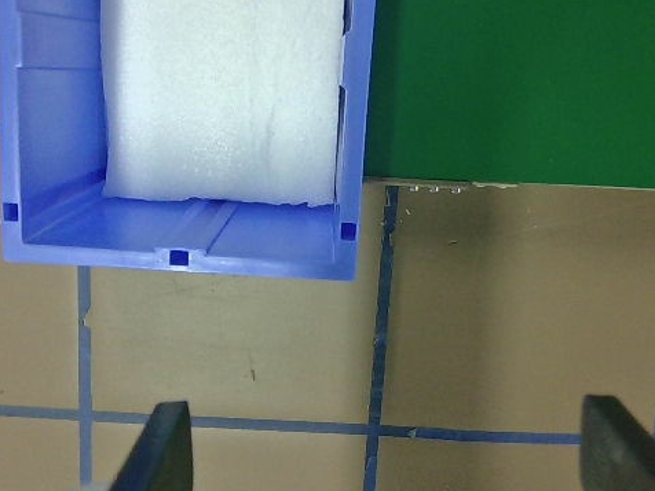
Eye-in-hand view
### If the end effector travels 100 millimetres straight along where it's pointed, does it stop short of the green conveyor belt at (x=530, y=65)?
yep

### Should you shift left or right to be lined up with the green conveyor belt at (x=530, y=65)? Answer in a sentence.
Relative to the end effector, the green conveyor belt at (x=530, y=65) falls on the right.

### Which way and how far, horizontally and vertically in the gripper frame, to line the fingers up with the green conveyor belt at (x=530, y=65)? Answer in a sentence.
To line the gripper up with the green conveyor belt at (x=530, y=65) in its own frame, it should move 113 millimetres right and 106 millimetres up.

